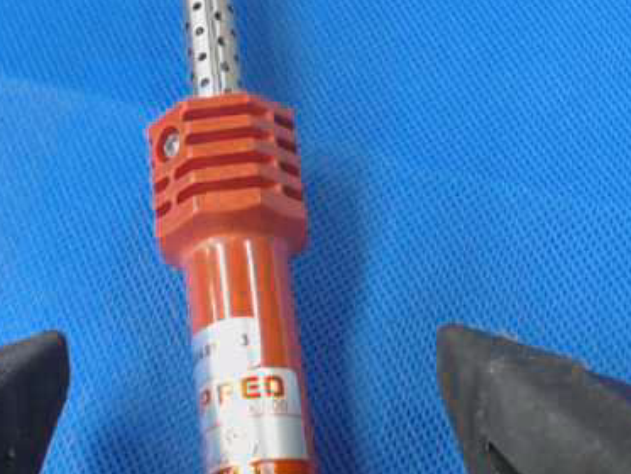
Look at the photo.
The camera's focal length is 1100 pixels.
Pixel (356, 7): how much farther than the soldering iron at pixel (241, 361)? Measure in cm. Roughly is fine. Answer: 7
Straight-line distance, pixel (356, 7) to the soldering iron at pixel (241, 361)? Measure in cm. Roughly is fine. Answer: 9
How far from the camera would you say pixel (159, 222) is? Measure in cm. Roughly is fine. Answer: 16
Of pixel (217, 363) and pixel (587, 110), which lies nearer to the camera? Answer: pixel (217, 363)
